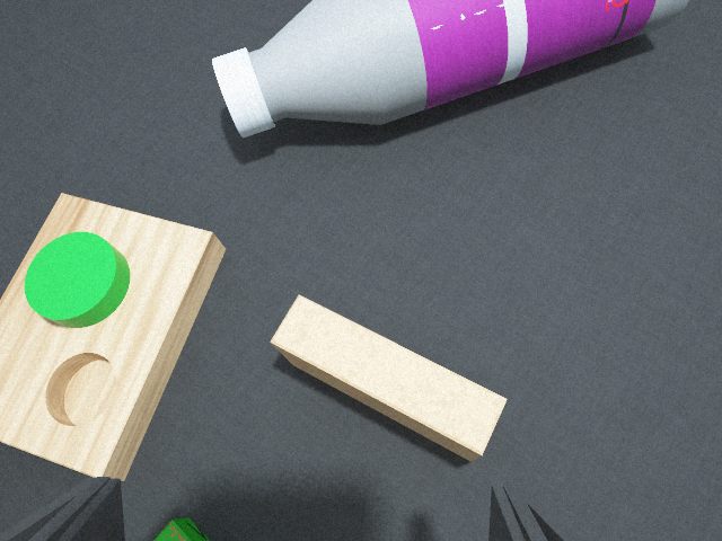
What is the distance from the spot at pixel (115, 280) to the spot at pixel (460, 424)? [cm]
12.2 centimetres.
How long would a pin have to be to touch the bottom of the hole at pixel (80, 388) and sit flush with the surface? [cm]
1.0 centimetres.
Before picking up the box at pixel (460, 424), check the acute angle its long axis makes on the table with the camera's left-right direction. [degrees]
29°.
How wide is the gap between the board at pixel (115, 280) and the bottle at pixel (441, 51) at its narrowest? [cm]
3.8 centimetres.
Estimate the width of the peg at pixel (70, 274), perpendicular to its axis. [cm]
3.2 centimetres.
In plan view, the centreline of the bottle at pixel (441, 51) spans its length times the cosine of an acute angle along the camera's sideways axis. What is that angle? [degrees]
19°.
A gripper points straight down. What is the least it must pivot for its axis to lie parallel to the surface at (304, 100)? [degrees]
13°.
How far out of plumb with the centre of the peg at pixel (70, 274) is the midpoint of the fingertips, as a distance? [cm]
12.2 centimetres.
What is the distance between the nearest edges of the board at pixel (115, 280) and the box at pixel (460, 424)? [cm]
4.2 centimetres.
